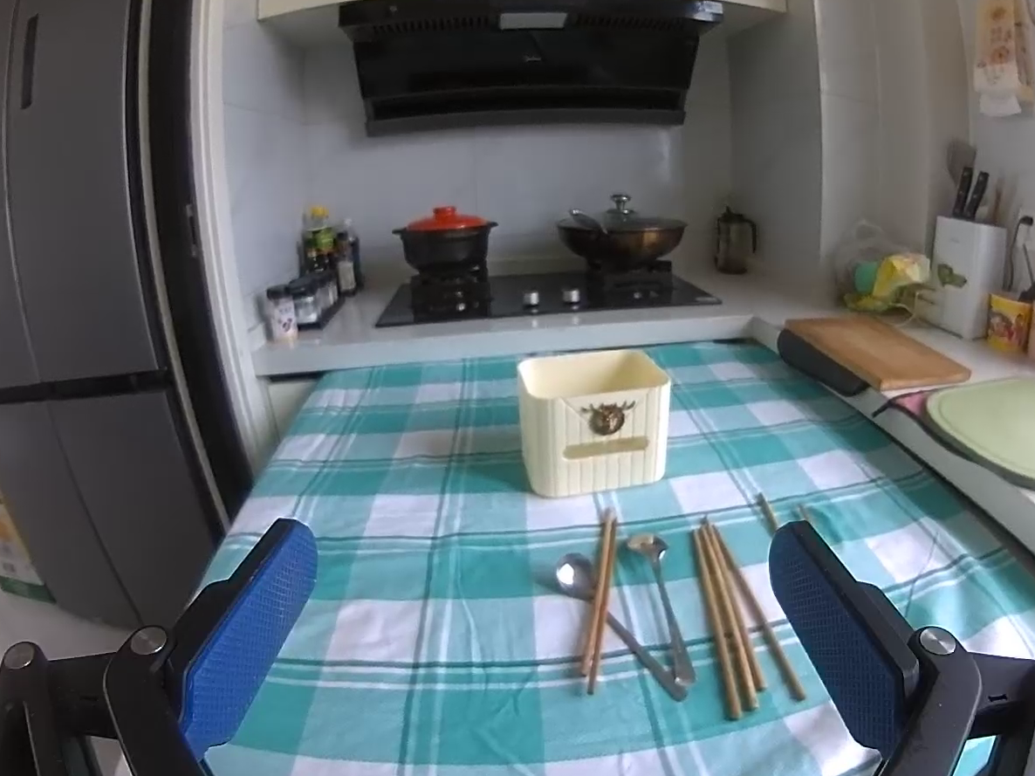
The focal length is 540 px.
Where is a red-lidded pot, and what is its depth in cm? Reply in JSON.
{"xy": [446, 240], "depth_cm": 117.5}
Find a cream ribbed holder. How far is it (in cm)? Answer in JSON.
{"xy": [596, 413], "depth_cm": 56.9}
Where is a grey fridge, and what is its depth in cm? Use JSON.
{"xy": [87, 433], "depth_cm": 91.3}
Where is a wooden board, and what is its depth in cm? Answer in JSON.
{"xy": [887, 358], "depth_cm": 74.2}
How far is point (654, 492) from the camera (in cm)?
60.3
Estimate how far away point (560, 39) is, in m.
1.173
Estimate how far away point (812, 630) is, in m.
0.086
